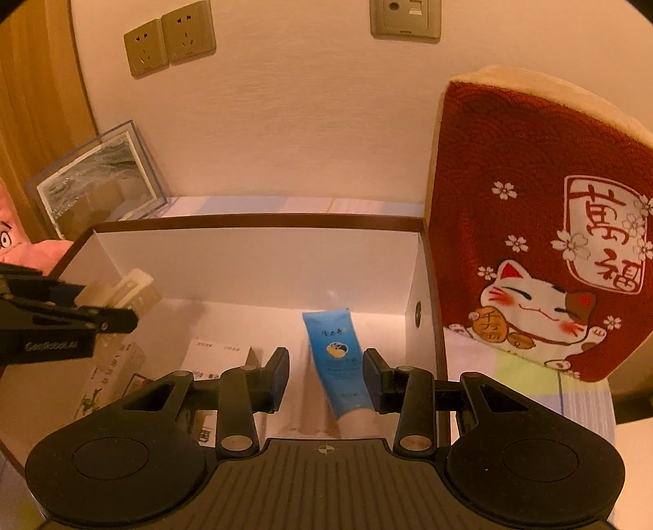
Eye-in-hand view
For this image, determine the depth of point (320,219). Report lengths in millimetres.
228 millimetres or so.
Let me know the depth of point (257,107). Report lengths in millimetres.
Somewhere near 377 millimetres.
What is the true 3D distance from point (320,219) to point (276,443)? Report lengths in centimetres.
About 18.9 centimetres.
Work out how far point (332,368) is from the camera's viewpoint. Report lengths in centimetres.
About 23.7 centimetres.
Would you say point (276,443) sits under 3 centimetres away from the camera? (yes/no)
No
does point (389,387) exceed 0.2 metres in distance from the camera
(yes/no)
No
